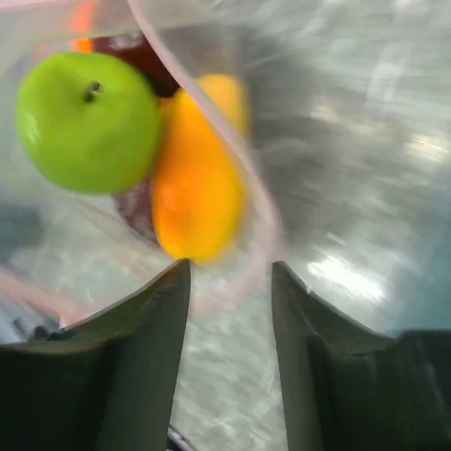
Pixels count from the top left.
Please work out how wide the green fruit at [89, 121] is. Round it. Answer: 3 inches.
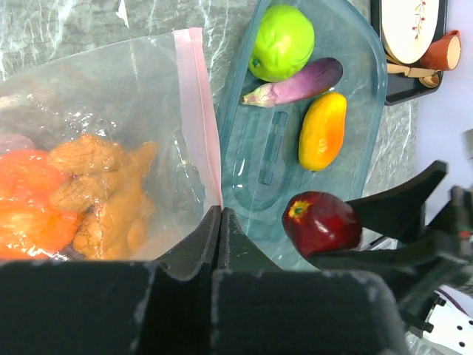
Please work out how wide the dark red apple at [321, 223] is. Round it. Answer: 3 inches.
